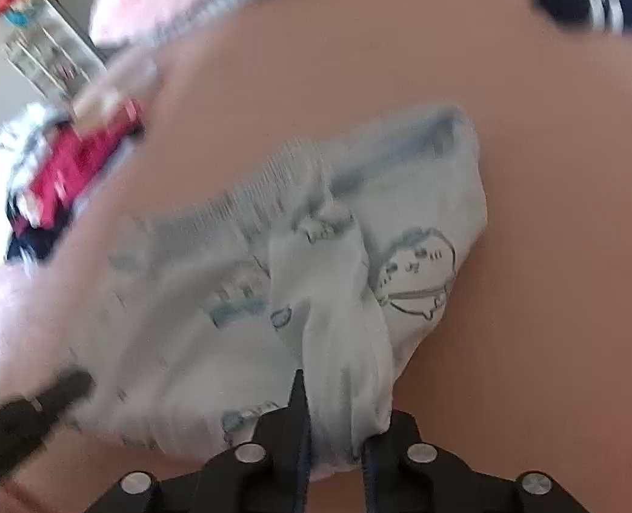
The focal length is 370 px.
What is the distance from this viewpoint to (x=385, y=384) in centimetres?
9.4

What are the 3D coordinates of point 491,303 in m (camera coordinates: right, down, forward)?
(0.071, 0.018, 0.139)

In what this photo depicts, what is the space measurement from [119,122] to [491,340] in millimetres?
518

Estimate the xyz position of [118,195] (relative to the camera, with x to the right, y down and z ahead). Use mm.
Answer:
(-219, -70, 370)

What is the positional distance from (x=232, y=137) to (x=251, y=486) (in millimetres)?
292

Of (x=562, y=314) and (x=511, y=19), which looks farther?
(x=511, y=19)

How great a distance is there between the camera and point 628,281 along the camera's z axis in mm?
113

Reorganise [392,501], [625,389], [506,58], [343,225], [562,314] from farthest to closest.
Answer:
[506,58], [343,225], [562,314], [625,389], [392,501]

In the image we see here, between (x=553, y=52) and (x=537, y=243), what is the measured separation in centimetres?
17.5

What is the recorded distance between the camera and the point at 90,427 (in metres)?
0.170

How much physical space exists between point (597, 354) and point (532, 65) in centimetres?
20.1

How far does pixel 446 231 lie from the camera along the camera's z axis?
0.131 meters

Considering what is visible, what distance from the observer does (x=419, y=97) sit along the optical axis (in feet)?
0.761

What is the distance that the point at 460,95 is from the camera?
21.6 cm

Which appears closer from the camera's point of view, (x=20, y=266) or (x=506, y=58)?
(x=506, y=58)

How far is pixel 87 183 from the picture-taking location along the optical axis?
0.413 m

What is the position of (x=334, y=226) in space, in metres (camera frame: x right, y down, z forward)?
(0.008, -0.013, 0.160)

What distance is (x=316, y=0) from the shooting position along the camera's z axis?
46.2cm

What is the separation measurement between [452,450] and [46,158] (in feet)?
1.774

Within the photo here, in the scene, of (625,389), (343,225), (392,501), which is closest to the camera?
(392,501)

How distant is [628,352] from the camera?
0.329 feet

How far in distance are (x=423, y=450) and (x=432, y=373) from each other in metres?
0.063

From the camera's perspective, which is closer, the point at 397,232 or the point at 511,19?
the point at 397,232
